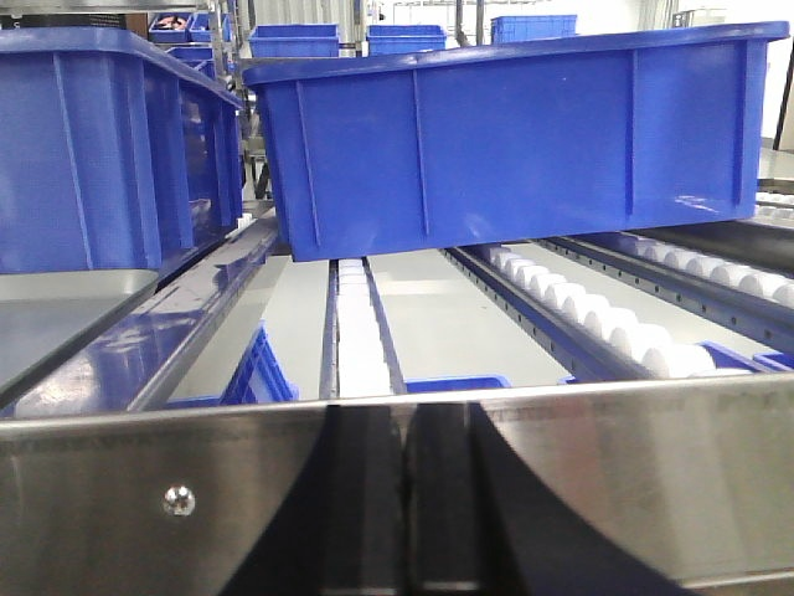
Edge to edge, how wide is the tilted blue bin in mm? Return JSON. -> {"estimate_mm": 169}
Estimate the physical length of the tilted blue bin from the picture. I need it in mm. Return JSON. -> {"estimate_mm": 438}
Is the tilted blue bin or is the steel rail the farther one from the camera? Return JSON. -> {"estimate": "tilted blue bin"}
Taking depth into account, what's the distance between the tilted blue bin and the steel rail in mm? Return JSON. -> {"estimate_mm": 458}
